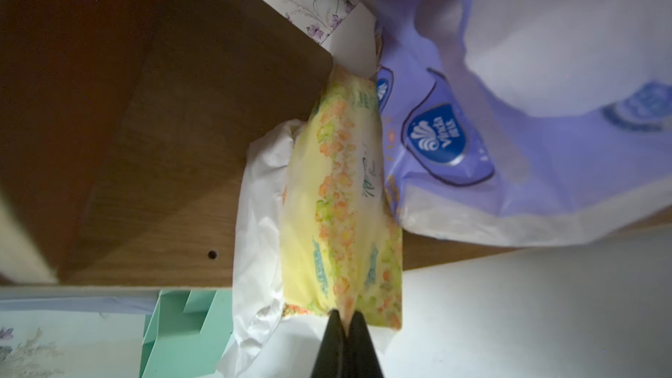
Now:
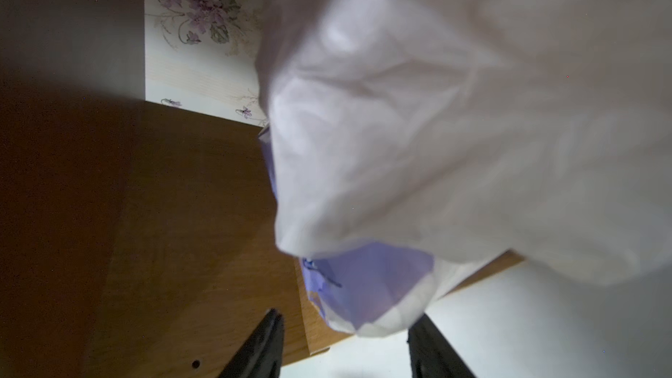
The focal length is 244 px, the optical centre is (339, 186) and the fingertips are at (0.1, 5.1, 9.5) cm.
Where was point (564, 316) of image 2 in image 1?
out of view
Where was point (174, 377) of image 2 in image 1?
[187, 260]
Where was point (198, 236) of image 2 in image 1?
[231, 120]
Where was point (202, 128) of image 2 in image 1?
[250, 6]
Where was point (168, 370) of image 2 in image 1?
[181, 250]
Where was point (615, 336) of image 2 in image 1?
out of view
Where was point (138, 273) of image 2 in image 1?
[160, 132]
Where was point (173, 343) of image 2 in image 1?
[190, 223]
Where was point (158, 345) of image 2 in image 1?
[174, 220]
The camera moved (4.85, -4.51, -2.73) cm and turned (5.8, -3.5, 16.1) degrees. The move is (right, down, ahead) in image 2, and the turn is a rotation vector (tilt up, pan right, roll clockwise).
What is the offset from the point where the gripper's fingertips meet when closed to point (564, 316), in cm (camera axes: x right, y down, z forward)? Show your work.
In image 1: out of view, so can't triangulate
Depth by eye ≈ 9.2 cm
Right of the camera ≈ 8.5 cm
Down from the camera ≈ 4.6 cm
From the fingertips = (right, down, depth) - fingertips = (8.5, 4.6, 9.2) - (0.1, 5.1, 9.5) = (8.4, -0.5, -0.3) cm
Between the fingers? no
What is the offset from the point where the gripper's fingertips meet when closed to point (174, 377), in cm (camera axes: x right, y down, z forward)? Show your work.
In image 1: (187, 260)
Lens distortion: small
Corrected for the turn = (187, 260) rotated by (-5.8, 3.5, -16.1) degrees = (230, 323)
Disparity in x = 230 - 174 = 56 px
Pixels from centre = 230 - 339 = -109 px
Depth = (focal length * move right - pixels from centre * move ahead) / disparity = (244 * 4.85 - (-109) * (-2.73)) / 56 = (1183.4 - 297.57) / 56 = 885.83 / 56 = 15.8 cm
Right of the camera ≈ -10.7 cm
Down from the camera ≈ 11.6 cm
From the fingertips = (right, down, depth) - fingertips = (-10.7, 11.6, 15.8) - (0.1, 5.1, 9.5) = (-10.8, 6.5, 6.3) cm
Between the fingers? no
